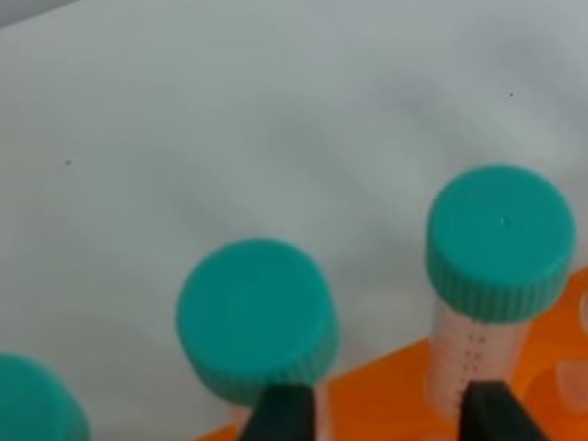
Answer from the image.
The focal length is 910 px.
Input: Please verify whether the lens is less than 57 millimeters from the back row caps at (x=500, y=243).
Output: no
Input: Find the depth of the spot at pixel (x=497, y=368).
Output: 146 millimeters
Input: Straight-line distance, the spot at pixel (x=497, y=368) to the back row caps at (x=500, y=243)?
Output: 37 millimeters
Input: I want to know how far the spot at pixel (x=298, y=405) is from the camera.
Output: 110 millimeters
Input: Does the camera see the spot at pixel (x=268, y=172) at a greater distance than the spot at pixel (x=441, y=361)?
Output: yes
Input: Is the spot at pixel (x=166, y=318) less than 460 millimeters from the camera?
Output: yes
